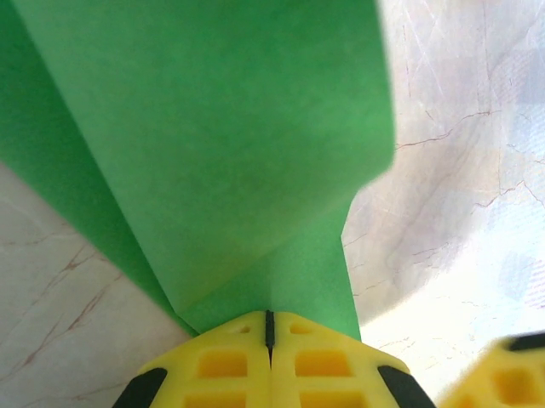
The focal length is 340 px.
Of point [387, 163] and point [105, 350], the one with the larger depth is point [387, 163].
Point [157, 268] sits 2.8 in from the camera.
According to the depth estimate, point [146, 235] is 2.7 in from the camera.
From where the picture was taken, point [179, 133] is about 2.6 in away.
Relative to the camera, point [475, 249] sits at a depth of 7.2 in.
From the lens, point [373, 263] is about 4.8 in away.
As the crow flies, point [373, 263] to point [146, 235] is 3.4 in.
